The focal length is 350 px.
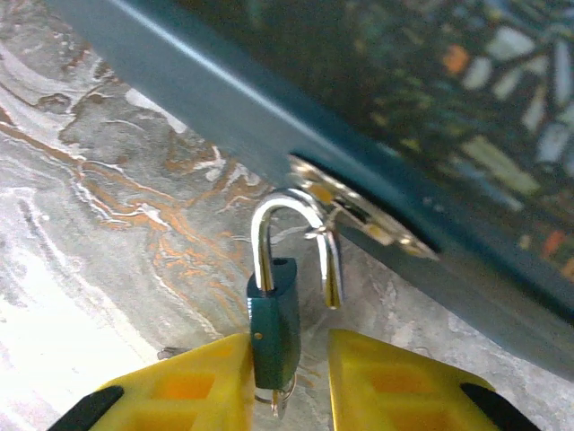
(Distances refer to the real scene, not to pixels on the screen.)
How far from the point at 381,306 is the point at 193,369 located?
0.06 metres

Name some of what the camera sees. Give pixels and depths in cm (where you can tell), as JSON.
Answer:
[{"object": "small dark-green padlock", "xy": [273, 323], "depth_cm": 8.3}, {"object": "box", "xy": [206, 99]}, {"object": "latch", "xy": [358, 216], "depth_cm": 6.0}, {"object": "silvery key", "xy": [275, 399], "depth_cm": 9.2}]

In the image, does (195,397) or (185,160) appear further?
(185,160)

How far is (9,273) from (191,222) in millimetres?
56

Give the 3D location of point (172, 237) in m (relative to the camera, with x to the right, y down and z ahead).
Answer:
(-0.035, 0.007, 0.106)

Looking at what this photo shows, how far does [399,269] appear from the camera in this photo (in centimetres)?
9.7

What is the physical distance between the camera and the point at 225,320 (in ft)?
0.35

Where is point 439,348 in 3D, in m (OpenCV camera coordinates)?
(0.047, 0.041, 0.108)

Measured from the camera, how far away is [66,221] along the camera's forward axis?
10.5 cm

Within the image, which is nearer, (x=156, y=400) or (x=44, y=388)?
(x=156, y=400)

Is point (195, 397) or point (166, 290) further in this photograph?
point (166, 290)

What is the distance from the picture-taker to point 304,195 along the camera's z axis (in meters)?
0.07

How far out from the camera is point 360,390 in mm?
63

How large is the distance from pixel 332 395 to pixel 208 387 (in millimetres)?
37

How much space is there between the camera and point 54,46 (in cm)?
10.9

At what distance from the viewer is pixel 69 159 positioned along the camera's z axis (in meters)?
0.11

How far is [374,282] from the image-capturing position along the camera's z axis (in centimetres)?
10.8
